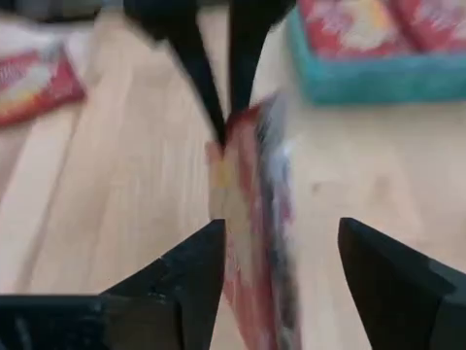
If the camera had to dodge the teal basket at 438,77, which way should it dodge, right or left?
left
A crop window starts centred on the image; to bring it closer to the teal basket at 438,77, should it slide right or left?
right
